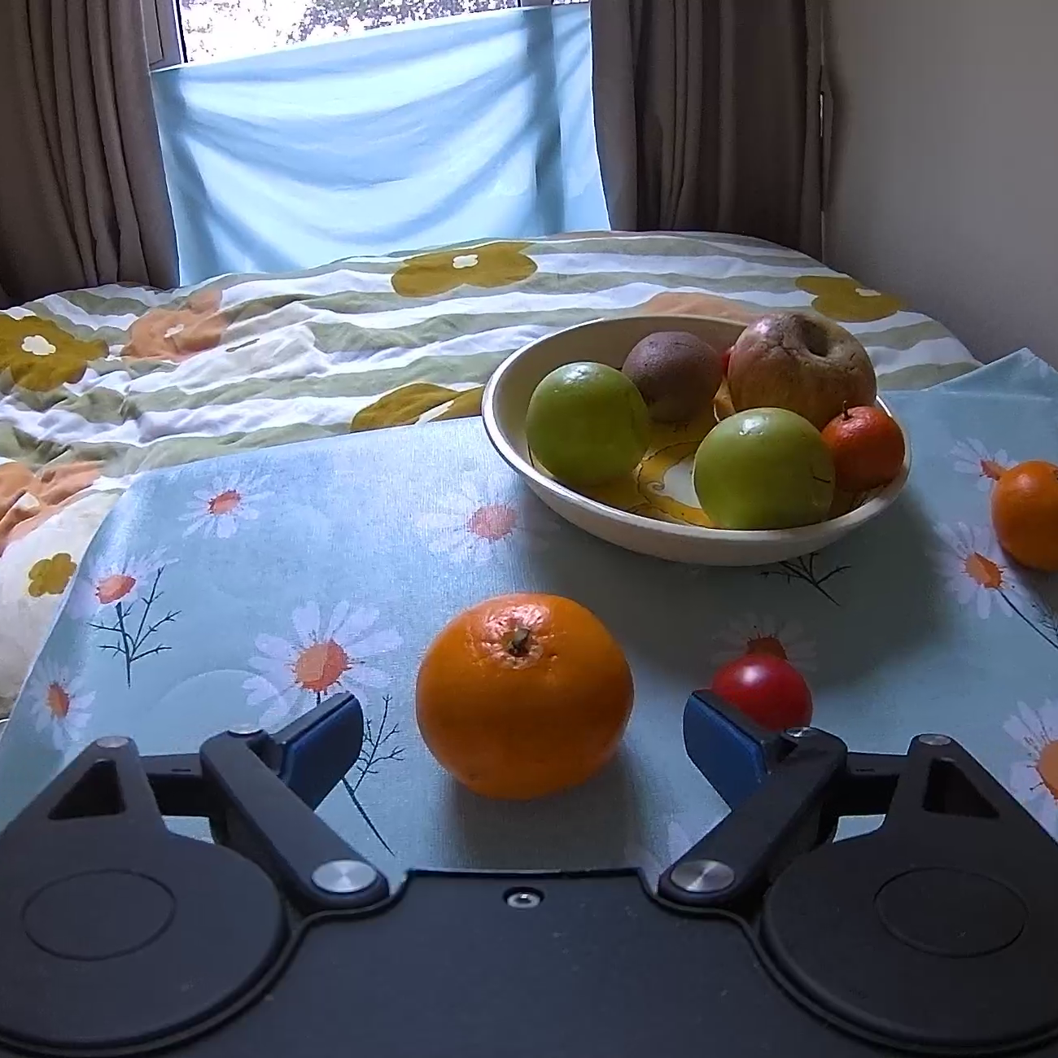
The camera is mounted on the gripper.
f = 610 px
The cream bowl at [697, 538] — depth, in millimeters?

The camera is 199 mm from the cream bowl at [697, 538].

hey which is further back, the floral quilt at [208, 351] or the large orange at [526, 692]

The floral quilt sits farther back.

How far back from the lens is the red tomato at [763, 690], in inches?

Estimated at 6.6 in.

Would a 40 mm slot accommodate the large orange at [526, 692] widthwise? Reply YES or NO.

NO

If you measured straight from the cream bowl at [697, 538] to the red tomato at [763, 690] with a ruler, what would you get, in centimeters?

My estimate is 5.7 cm.

